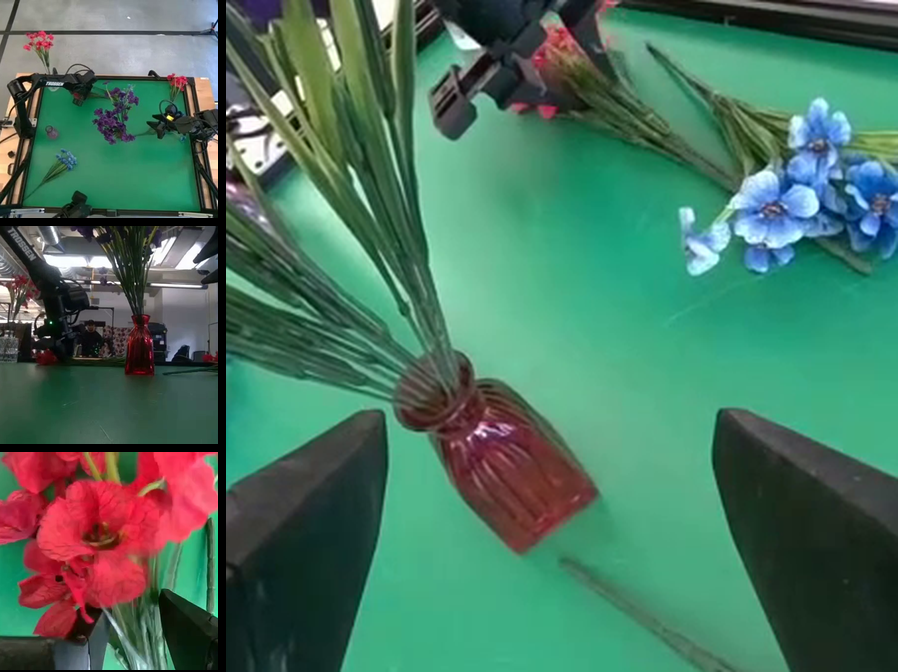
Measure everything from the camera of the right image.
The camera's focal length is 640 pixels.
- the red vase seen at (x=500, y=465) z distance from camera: 0.277 m.
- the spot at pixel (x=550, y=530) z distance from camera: 0.313 m.
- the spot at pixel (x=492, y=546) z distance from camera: 0.326 m.
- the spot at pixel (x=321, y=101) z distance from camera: 0.160 m.
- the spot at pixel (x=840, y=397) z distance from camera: 0.308 m.
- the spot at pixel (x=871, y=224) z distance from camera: 0.319 m.
